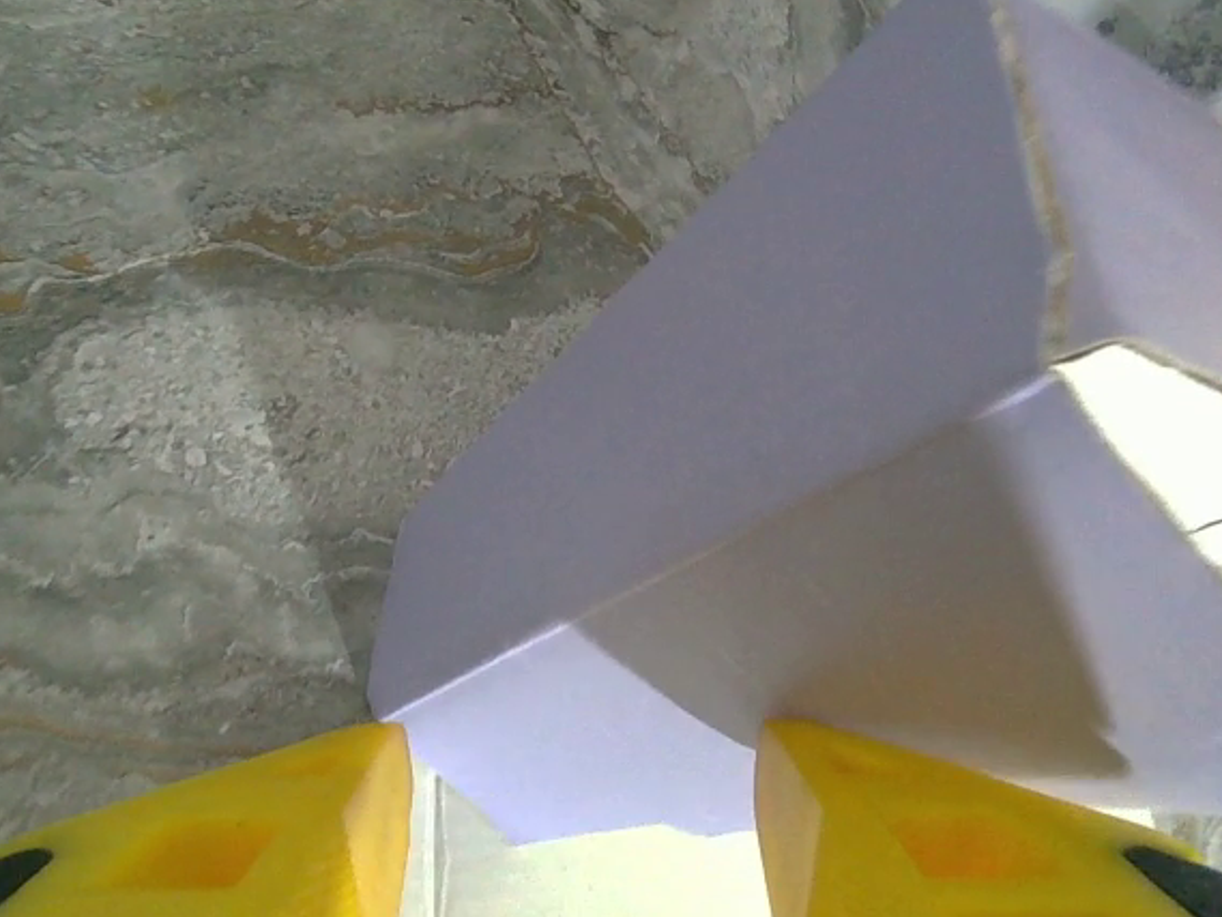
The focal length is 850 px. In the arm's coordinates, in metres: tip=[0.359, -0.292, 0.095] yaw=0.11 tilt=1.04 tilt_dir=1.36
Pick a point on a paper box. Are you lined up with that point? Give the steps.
Paper box: at (812, 484)
Where the gripper would land, going straight down: (384, 829)
Offset right in the image ≈ -0.001 m
Offset up in the image ≈ 0.016 m
Image right, in the arm's axes = (cos(yaw), sin(yaw)) = (cos(0.11), sin(0.11)) = (0.994, 0.110)
Image up, in the arm's axes = (-sin(yaw), cos(yaw)) = (-0.110, 0.994)
Move = offset right * image right + offset up * image up = -0.001 * (0.994, 0.110) + 0.016 * (-0.110, 0.994) = (-0.003, 0.016) m
Target = tip + move = (0.359, -0.292) + (-0.003, 0.016) = (0.356, -0.276) m
Distance to move = sqrt((-0.003)^2 + 0.016^2) = 0.016 m
Lined up (within 0.02 m)? 0.016 < 0.02, so yes
